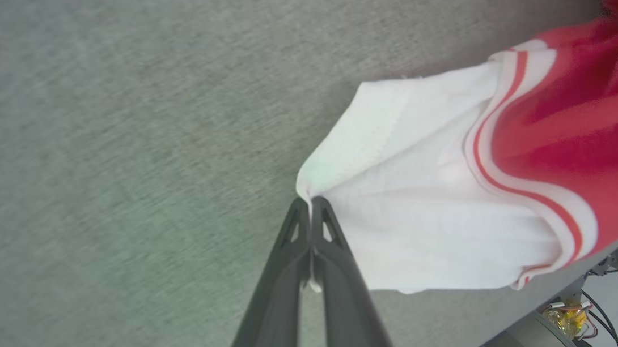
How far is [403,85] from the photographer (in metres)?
0.09

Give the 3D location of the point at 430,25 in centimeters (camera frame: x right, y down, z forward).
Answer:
(4.3, -5.2, 9.3)

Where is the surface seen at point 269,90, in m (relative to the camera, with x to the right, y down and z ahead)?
(-0.013, -0.028, 0.092)

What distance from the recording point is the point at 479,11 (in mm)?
94

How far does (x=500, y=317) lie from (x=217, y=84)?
0.641 feet

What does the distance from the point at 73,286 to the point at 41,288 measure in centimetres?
1.2

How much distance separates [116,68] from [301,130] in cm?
6.1

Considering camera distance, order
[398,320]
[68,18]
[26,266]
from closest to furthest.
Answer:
[68,18]
[26,266]
[398,320]

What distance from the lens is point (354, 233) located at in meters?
0.11

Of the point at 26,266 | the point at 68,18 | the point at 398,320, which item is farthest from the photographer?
the point at 398,320

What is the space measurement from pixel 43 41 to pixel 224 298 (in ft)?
0.35

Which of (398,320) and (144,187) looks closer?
(144,187)

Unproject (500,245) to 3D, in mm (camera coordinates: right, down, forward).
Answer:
(82, 31, 116)

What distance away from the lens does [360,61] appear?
9.4 centimetres

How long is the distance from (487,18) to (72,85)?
0.468 feet

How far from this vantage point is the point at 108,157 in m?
0.09

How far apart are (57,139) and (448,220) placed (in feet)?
0.46

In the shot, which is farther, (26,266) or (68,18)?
(26,266)

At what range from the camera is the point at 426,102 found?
9.5 centimetres

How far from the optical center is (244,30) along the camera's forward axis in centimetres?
8.5

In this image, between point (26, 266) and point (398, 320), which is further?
point (398, 320)

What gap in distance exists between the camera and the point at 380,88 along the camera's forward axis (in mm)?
94

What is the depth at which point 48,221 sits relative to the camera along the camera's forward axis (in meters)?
0.10
